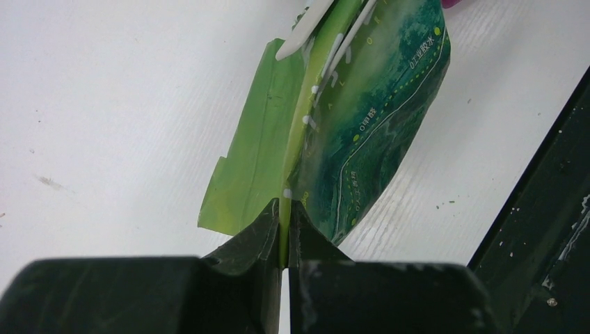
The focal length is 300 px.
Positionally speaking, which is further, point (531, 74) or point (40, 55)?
point (40, 55)

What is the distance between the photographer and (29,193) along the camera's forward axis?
32.6 centimetres

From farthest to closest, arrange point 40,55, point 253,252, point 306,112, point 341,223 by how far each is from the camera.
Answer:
point 40,55 → point 341,223 → point 306,112 → point 253,252

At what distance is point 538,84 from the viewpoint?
290 millimetres

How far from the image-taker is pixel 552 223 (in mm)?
292

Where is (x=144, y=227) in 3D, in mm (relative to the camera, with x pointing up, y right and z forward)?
(-60, -165, 319)

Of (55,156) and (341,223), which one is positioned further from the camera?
(55,156)

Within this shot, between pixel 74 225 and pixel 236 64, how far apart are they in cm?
24.7

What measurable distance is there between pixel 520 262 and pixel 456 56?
0.700 feet

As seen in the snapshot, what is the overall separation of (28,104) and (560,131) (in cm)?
54.9

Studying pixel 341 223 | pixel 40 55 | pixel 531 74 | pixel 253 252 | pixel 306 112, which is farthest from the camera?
pixel 40 55

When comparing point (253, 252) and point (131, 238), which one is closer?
point (253, 252)

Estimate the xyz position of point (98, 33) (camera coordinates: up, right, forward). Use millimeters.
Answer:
(144, -212, 315)

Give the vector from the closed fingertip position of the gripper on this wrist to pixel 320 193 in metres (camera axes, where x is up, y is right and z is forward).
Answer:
(0.004, 0.017, 0.017)

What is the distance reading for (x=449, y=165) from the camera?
0.978 feet

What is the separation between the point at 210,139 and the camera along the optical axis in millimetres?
312

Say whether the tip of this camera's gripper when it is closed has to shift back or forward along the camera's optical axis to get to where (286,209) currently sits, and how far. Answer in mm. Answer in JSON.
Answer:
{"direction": "back", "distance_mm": 24}

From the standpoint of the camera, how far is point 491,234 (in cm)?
29.8

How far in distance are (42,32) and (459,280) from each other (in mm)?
438

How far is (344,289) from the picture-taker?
0.031 meters

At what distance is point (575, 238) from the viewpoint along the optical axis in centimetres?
29.1

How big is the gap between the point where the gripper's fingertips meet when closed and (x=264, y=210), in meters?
0.029

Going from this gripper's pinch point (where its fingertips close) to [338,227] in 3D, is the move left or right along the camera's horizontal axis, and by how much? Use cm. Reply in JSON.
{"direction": "right", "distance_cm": 3.0}

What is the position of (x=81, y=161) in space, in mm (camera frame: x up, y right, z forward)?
(9, -233, 321)

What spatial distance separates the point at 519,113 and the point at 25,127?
0.513 meters

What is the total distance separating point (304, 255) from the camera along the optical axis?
0.261 ft

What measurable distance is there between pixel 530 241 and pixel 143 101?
1.368 ft
